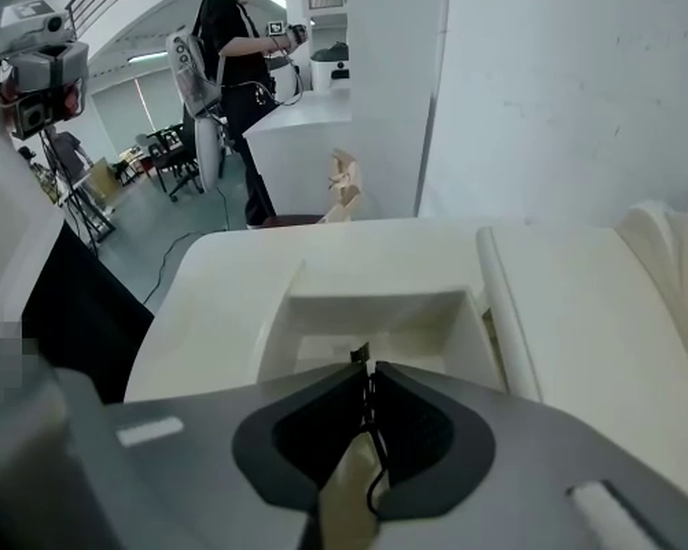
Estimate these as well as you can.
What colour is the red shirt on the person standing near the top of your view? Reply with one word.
Black
Checking: how far is the point at 203,160 from my camera right now?
Around 91.5 cm.
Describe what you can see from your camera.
A gripper with dark jaws is over a cream-coloured surface with a rectangular recess, and behind it are a person in dark clothes, a white wall and a room with chairs.
I need the actual distance from the spot at 365,310 to the point at 203,160, not the on-screen one.
125.3 cm or so.
How far does the spot at 365,310 lie from the point of view of this shot?
The depth is 13.5 cm.
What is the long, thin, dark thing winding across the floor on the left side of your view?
It looks like a cable lying on the floor.
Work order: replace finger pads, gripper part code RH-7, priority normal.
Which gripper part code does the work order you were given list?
The work order lists part code RH-7.
